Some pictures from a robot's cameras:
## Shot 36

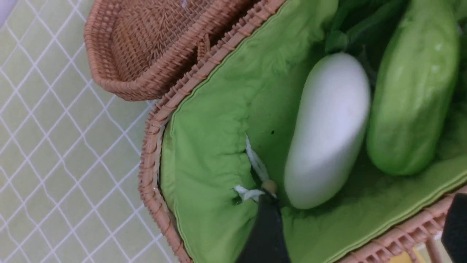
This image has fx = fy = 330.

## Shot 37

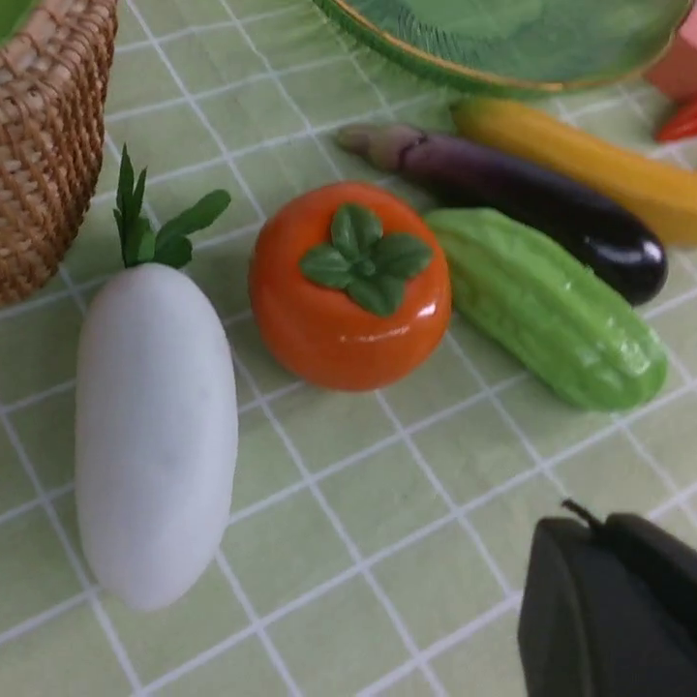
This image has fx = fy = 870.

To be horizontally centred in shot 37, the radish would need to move right.
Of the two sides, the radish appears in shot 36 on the right.
